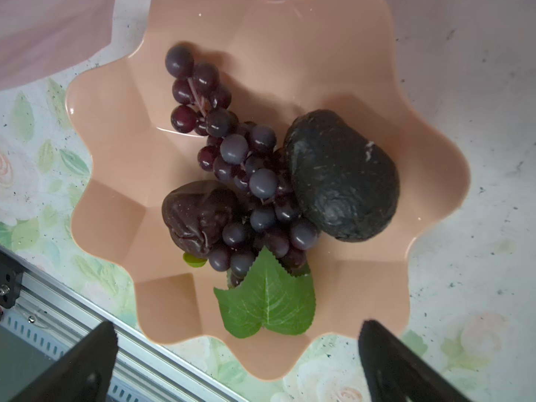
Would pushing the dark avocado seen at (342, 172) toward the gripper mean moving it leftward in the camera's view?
yes
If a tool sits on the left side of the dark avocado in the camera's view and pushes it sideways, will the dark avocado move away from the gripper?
yes
